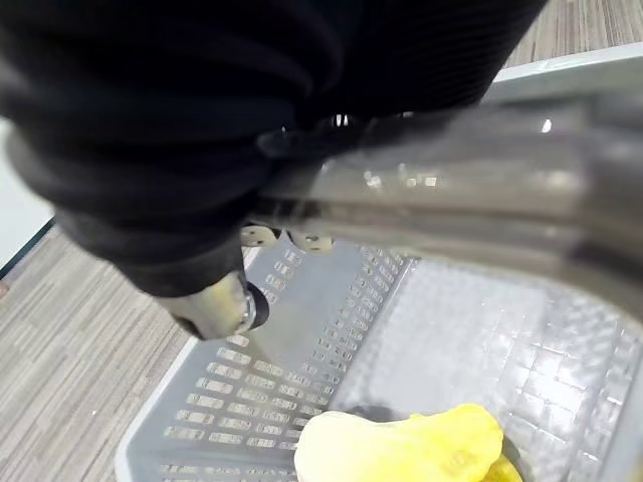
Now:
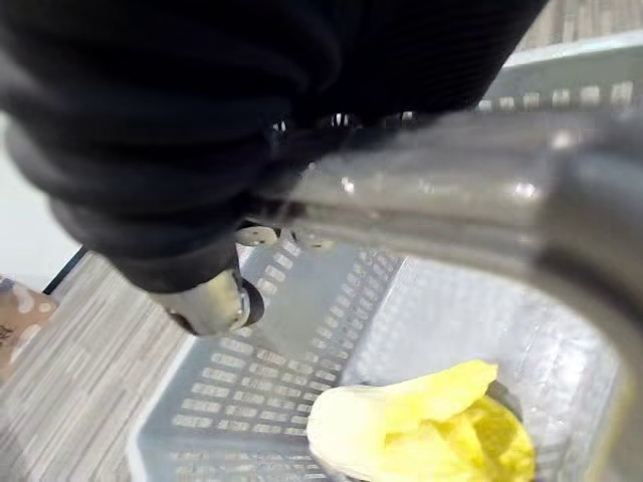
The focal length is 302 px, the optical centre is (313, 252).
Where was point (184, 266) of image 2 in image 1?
on the gripper
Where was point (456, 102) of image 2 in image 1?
on the gripper
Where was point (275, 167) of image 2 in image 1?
on the gripper
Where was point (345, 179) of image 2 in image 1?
moved
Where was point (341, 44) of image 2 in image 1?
on the gripper
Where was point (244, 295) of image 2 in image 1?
on the gripper
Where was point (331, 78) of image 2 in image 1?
on the gripper
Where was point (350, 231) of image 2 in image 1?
moved
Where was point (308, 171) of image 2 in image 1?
moved
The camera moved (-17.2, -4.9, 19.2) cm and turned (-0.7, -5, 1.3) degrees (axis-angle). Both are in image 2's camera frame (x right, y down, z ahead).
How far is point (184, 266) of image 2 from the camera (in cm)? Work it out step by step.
Same point in image 1: it moves with the camera, so can't triangulate
Depth by eye ≈ 6.9 cm
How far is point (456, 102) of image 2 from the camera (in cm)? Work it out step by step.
Same point in image 1: it moves with the camera, so can't triangulate
Depth by eye ≈ 6.7 cm
